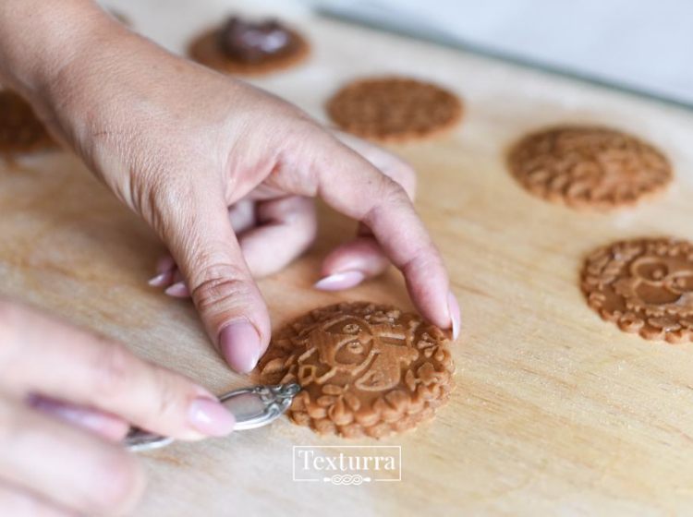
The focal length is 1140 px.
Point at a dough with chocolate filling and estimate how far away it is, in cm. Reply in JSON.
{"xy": [360, 368], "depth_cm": 40.2}
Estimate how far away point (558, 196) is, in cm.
51.0
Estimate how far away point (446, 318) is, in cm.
42.7
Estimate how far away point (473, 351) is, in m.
0.427
